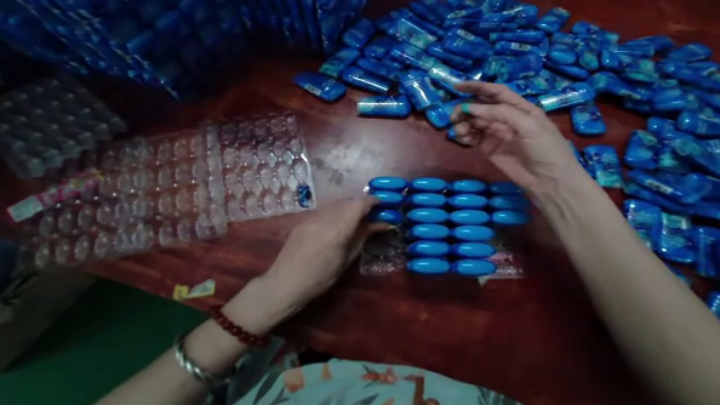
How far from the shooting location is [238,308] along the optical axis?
350mm

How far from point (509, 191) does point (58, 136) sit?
0.501m

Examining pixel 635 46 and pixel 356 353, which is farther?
pixel 635 46

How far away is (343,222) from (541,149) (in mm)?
174

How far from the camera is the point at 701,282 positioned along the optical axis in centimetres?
43.3

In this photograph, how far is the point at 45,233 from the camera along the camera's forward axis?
0.441m

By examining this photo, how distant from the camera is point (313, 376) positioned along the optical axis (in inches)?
14.72

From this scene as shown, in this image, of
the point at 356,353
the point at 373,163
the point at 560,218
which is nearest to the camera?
the point at 560,218

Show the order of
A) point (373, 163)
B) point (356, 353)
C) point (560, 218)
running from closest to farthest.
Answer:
1. point (560, 218)
2. point (356, 353)
3. point (373, 163)

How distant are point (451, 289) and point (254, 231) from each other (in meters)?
0.221

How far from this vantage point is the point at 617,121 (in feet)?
1.558

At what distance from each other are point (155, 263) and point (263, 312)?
0.542ft

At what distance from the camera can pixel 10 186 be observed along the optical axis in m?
0.448

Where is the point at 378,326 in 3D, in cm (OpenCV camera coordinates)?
(2.0, 15.5, 42.6)

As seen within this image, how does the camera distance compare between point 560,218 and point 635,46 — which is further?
point 635,46

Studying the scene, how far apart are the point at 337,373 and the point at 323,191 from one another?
0.707 ft

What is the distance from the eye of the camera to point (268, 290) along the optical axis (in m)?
0.344

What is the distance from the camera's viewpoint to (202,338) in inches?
13.38

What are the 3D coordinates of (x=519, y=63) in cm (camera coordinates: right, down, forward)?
(20.3, -22.9, 43.6)

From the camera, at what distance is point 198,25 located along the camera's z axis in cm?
39.3

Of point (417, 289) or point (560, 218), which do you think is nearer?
point (560, 218)

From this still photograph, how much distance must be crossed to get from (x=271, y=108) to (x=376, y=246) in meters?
0.259

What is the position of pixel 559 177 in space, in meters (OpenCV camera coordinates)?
(0.155, -0.025, 0.293)
